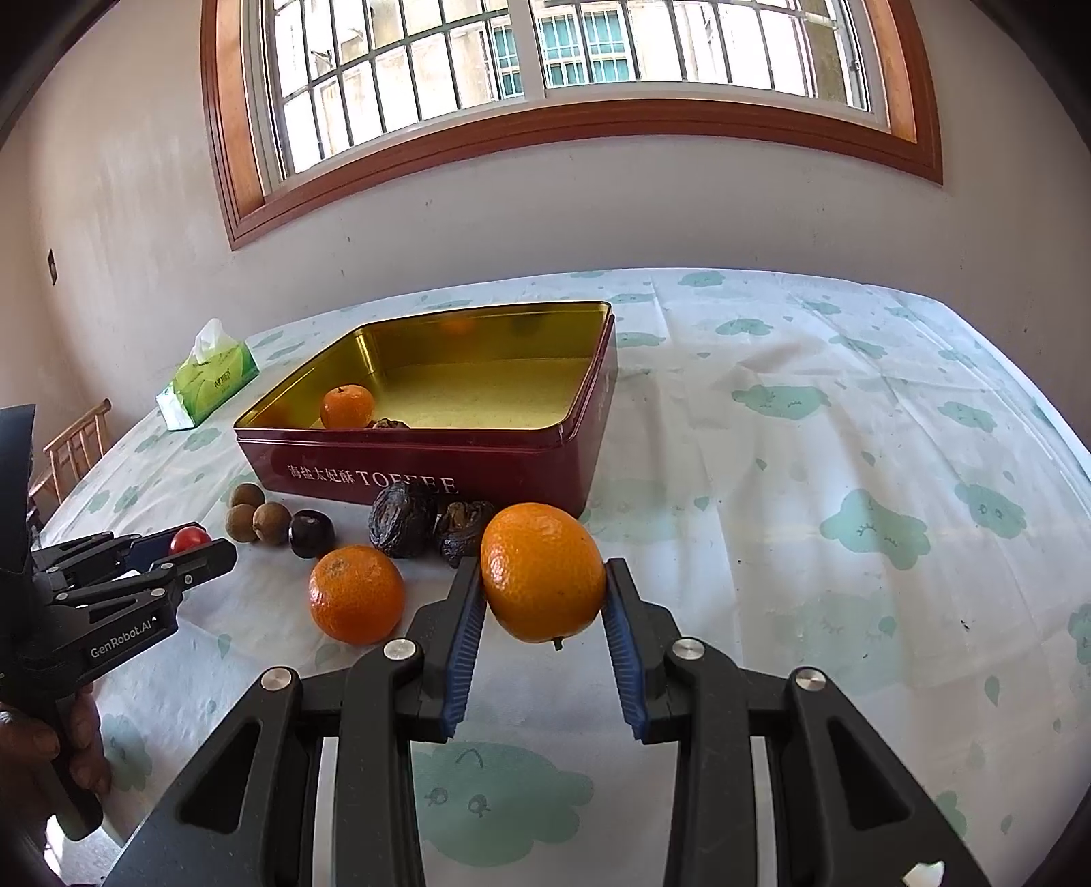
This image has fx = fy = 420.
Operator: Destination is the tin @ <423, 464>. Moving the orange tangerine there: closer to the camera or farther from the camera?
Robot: farther
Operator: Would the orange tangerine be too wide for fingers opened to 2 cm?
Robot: yes
